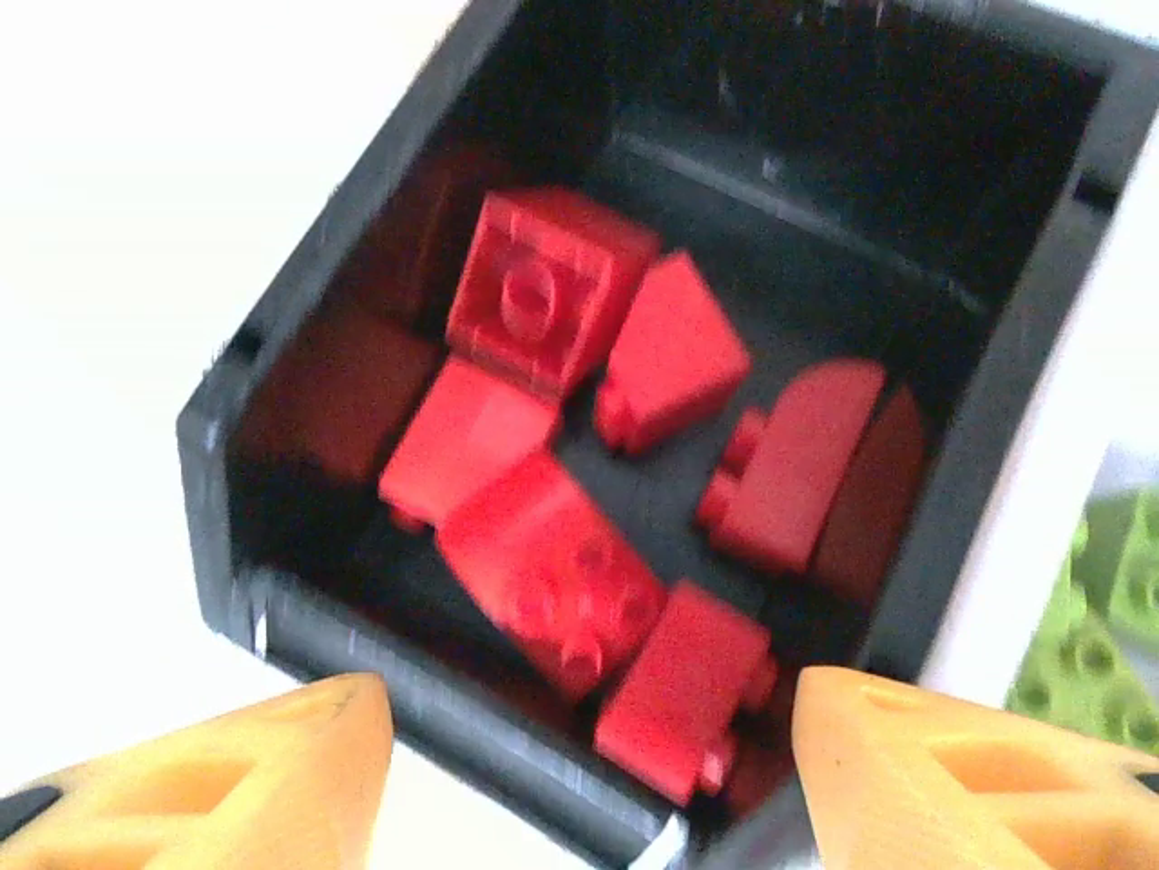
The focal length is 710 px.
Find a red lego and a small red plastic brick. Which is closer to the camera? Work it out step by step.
Red lego: at (678, 363), depth ≈ 16.0 cm
Small red plastic brick: at (701, 666), depth ≈ 13.1 cm
Comparison: 13.1 < 16.0
Closer: small red plastic brick
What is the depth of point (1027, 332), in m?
0.110
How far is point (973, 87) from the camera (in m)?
0.140
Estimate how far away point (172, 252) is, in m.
0.209
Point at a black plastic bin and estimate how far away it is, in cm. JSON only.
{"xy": [891, 180], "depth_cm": 16.9}
